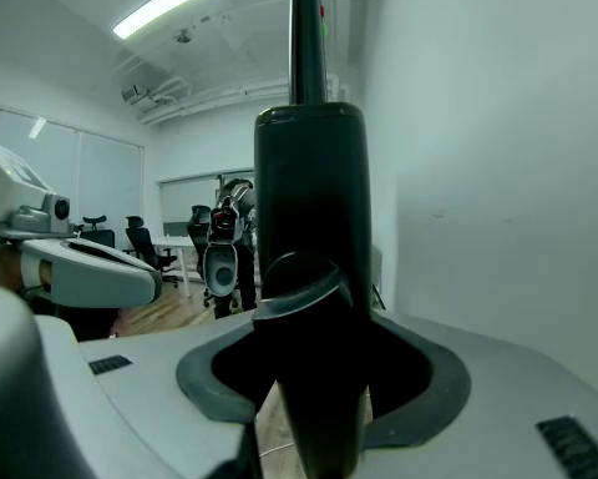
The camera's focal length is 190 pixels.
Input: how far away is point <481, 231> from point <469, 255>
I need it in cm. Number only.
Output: 11
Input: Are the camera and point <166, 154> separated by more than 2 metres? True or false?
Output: True
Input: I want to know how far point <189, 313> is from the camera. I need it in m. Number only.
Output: 2.06
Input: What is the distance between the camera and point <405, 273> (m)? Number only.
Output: 1.21
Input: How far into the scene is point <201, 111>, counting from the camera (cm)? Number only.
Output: 261
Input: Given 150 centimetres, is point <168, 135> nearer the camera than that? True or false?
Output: False
